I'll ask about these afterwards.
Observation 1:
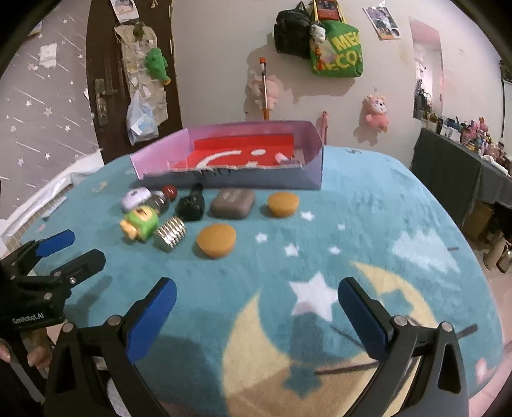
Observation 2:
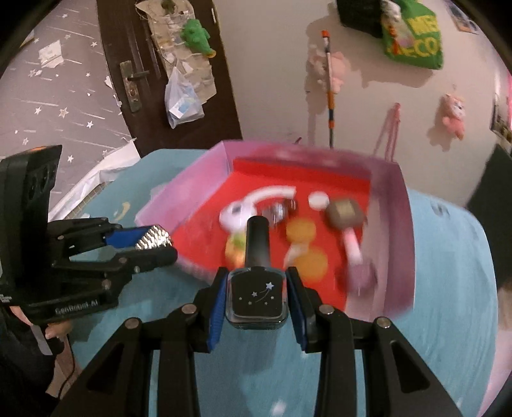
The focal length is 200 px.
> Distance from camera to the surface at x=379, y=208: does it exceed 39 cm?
nope
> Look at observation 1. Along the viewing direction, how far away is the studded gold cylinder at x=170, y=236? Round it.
18 cm
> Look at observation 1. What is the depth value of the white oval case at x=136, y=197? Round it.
25 cm
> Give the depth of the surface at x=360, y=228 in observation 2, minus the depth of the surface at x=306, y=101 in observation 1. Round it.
-82 cm
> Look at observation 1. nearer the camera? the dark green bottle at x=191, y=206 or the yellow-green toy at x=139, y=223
the yellow-green toy
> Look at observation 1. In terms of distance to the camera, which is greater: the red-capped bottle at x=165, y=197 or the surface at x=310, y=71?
the surface at x=310, y=71
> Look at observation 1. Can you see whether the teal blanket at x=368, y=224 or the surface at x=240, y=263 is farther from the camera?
the teal blanket at x=368, y=224
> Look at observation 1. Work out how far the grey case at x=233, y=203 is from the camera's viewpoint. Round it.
21 cm
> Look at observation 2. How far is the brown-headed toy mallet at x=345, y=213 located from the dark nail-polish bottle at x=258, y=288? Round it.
18 cm
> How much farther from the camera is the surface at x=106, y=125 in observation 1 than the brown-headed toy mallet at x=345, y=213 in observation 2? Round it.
42 cm
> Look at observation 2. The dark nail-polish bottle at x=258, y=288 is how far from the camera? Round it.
10 cm
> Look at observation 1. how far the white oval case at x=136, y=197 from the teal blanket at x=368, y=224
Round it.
31 cm
